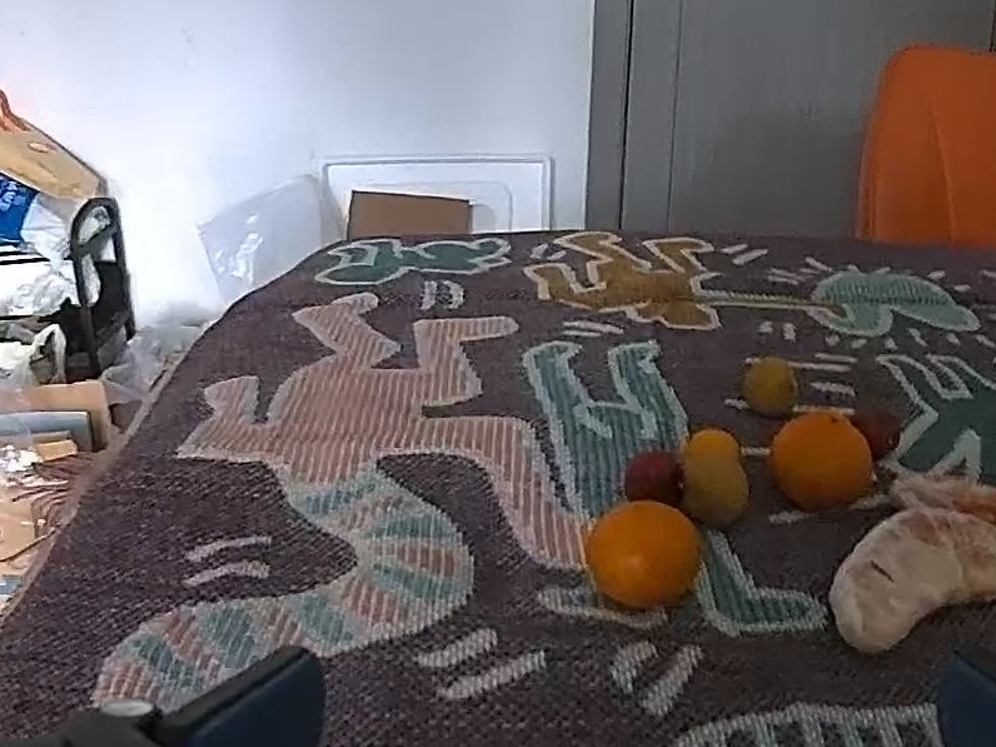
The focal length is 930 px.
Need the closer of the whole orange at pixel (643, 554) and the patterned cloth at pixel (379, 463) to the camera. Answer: the whole orange
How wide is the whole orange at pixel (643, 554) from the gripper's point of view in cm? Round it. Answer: roughly 4 cm
